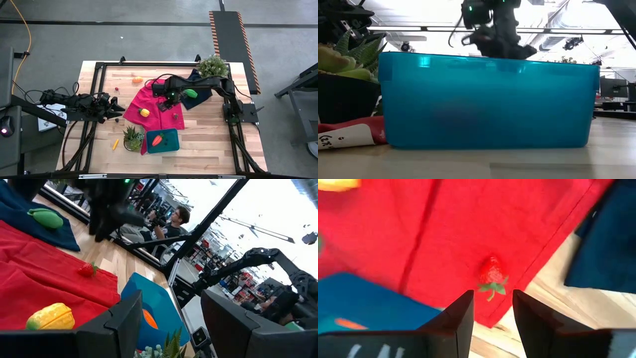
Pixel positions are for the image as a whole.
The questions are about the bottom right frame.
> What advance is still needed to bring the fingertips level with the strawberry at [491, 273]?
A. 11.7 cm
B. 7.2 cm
B. 7.2 cm
